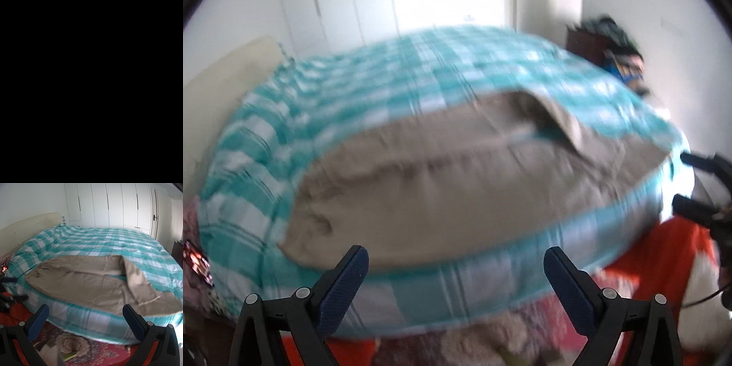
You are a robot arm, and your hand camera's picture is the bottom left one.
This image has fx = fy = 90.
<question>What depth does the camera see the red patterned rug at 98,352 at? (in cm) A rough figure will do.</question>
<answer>Approx. 47 centimeters.</answer>
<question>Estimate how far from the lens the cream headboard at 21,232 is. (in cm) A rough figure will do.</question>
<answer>Approx. 77 centimeters.</answer>
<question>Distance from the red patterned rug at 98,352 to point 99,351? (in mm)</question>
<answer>Approx. 13 millimeters.</answer>
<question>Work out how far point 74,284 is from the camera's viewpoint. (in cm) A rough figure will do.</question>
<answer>Approx. 42 centimeters.</answer>
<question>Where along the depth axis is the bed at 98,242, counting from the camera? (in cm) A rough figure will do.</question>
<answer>Approx. 90 centimeters.</answer>
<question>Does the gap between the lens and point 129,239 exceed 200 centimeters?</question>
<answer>Nope.</answer>
